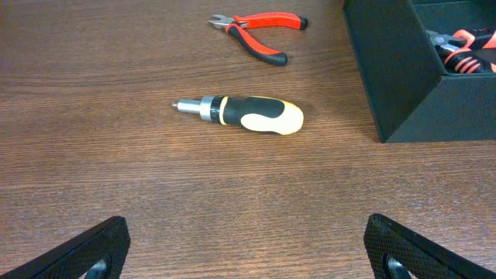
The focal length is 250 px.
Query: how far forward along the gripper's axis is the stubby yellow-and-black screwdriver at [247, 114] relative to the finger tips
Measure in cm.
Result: 11.8 centimeters
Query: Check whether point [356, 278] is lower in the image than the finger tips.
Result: yes
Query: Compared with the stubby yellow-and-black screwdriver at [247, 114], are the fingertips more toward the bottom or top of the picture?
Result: bottom
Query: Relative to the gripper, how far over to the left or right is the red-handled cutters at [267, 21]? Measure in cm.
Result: 2.1 centimeters to the right
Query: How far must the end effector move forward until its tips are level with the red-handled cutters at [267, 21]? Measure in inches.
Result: 9.5 inches
